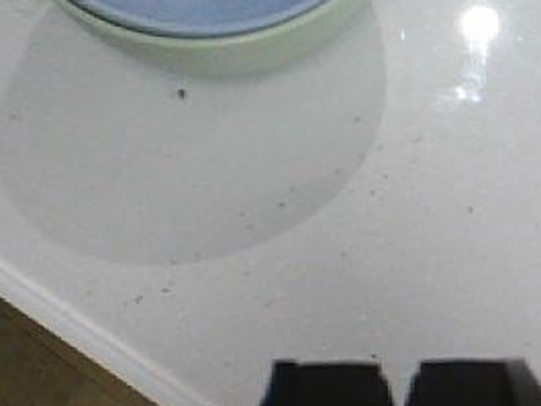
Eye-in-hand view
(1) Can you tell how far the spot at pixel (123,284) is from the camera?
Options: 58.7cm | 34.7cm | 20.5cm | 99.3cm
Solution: 34.7cm
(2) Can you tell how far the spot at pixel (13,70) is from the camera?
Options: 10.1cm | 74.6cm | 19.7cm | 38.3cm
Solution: 38.3cm
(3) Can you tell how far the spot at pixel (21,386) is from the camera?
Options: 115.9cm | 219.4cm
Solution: 115.9cm
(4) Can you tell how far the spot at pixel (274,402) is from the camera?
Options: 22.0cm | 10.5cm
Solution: 10.5cm
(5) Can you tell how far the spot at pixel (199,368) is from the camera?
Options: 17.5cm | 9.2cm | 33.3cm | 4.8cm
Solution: 33.3cm
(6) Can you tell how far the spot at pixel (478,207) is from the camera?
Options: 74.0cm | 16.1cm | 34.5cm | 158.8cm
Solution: 34.5cm
